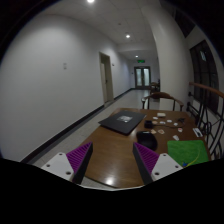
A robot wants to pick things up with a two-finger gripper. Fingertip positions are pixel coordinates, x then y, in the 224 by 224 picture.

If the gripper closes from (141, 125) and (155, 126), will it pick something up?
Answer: Yes

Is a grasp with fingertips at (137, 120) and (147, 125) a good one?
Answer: No

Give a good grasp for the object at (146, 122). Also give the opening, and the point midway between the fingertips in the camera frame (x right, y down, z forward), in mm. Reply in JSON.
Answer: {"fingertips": [[143, 122], [153, 128]], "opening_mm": 89, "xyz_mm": [222, 83, 499]}

